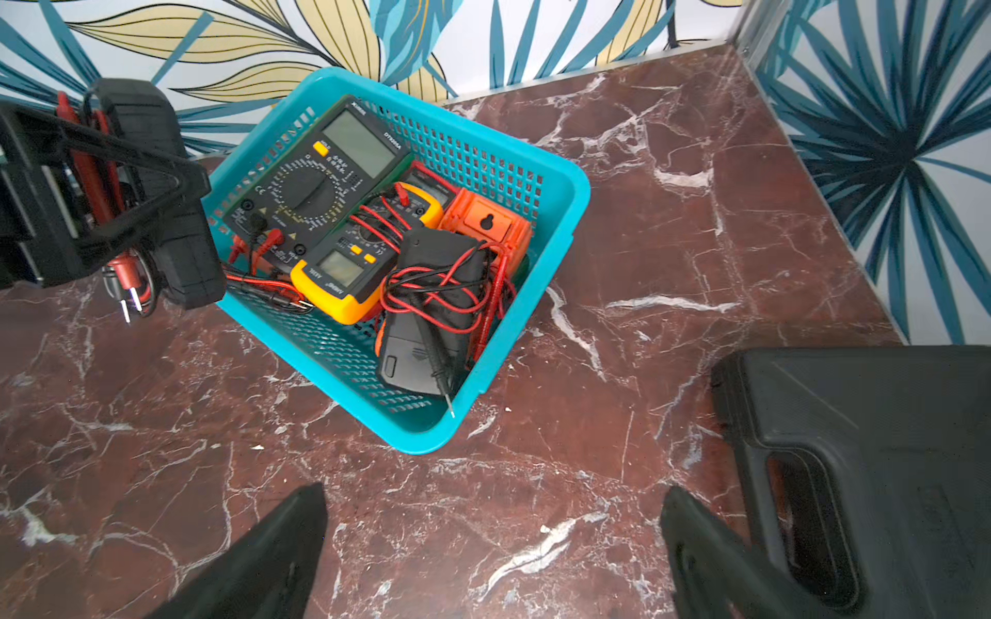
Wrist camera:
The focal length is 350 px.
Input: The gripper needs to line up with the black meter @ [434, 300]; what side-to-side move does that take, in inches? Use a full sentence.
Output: The lateral move that lines the hand up with the black meter @ [434, 300] is 1.6 in left.
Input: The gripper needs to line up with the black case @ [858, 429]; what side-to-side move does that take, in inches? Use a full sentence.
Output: The lateral move that lines the hand up with the black case @ [858, 429] is 10.4 in right.
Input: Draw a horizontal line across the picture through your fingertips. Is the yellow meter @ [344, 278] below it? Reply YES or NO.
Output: NO.
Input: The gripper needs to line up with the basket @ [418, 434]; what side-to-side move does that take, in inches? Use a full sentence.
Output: The lateral move that lines the hand up with the basket @ [418, 434] is 2.0 in left.
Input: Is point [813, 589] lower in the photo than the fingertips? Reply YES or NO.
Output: YES.
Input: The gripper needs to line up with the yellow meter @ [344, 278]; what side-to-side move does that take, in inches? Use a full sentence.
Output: The lateral move that lines the hand up with the yellow meter @ [344, 278] is 4.9 in left.
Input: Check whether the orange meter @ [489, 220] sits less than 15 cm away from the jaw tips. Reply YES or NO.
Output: NO
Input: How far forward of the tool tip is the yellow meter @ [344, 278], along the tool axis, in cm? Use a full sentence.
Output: The remaining forward travel before the fingers are even with the yellow meter @ [344, 278] is 21.4 cm.
